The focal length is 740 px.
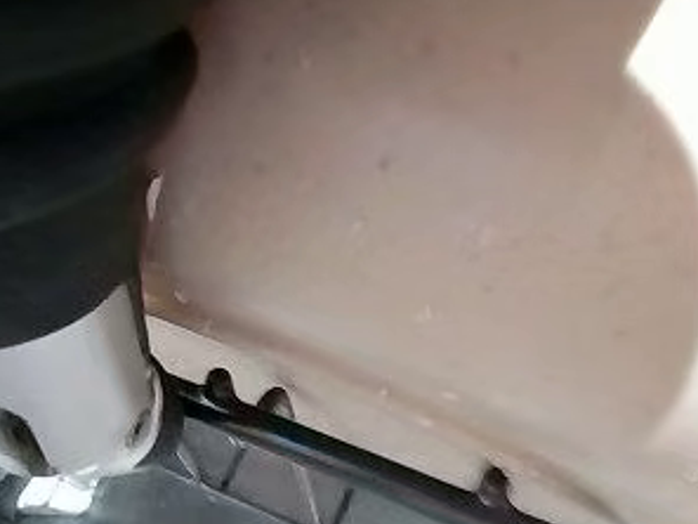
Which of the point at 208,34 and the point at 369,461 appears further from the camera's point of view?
the point at 369,461

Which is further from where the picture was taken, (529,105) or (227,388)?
(227,388)

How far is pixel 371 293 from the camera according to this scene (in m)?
0.083

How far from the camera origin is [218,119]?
0.267ft

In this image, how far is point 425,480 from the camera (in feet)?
0.347

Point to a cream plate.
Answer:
[571, 284]

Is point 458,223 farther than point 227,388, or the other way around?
point 227,388

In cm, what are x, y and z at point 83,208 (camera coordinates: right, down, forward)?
(-2.6, -0.5, 7.2)

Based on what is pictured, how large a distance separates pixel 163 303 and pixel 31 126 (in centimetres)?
3.6

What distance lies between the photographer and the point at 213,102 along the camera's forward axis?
81 millimetres

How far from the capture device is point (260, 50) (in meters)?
0.079

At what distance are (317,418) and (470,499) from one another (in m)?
0.024

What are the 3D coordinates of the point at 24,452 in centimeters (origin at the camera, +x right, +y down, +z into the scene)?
(-4.5, 2.6, 9.9)

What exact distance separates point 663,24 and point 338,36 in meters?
0.033

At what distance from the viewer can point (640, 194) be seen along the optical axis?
7.7cm

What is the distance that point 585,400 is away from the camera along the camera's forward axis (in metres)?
0.081

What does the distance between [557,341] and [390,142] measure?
0.028m

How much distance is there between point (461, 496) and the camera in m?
0.104
